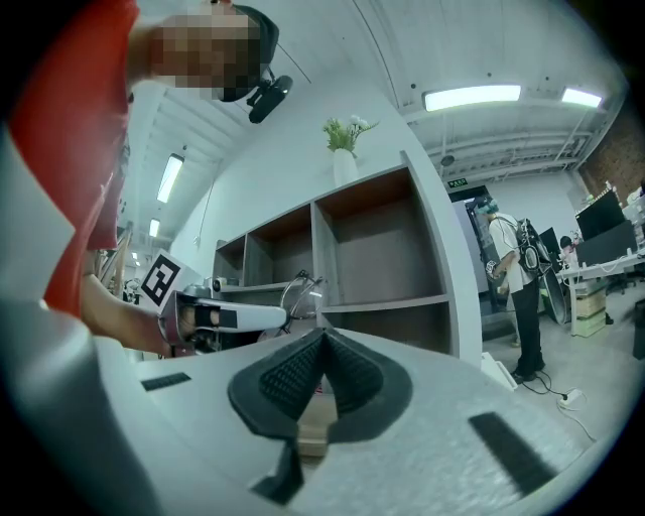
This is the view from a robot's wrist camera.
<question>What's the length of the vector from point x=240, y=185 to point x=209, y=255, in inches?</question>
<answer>25.0 inches</answer>
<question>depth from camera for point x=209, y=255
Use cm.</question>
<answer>111.2 centimeters</answer>
